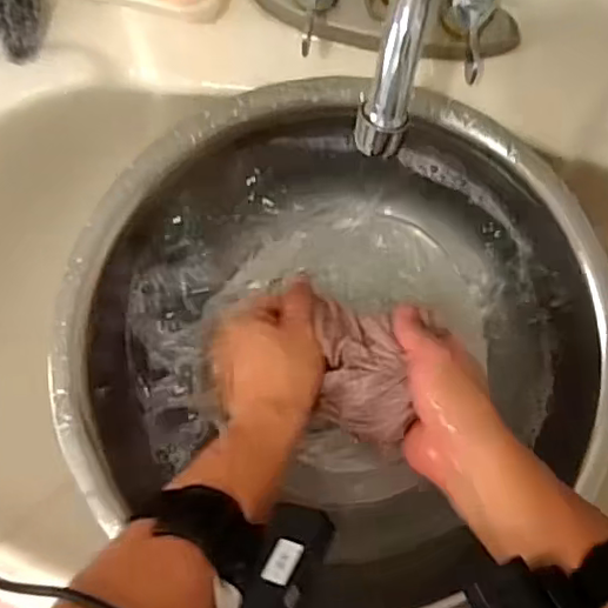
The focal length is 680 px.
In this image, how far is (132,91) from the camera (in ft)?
1.645

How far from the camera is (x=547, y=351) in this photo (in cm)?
52.6

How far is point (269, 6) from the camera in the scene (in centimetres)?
48.1

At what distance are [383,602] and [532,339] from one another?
0.233m

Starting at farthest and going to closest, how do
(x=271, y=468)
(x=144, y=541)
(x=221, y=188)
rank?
(x=221, y=188) → (x=271, y=468) → (x=144, y=541)

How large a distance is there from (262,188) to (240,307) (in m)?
0.091

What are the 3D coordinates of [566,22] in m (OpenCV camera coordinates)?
(0.186, -0.197, 0.464)

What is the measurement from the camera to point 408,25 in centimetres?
28.8

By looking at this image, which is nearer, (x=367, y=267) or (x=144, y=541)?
(x=144, y=541)

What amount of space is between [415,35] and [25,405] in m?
0.398

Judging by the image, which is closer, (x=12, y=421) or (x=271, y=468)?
(x=271, y=468)

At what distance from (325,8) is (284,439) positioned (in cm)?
28.0

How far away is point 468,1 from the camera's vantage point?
0.435m

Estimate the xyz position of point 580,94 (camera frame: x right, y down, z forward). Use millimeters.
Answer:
(204, -153, 479)

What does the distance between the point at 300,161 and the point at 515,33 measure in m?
0.179

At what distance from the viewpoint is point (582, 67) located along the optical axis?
47.1 centimetres

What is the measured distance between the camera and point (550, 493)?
373mm

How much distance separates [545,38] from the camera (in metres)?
0.476

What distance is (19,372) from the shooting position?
53.6 centimetres

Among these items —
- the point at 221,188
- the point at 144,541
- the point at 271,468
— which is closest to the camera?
the point at 144,541

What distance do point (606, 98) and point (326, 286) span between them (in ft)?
0.820

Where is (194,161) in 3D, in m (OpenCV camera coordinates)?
(-0.071, -0.098, 0.497)
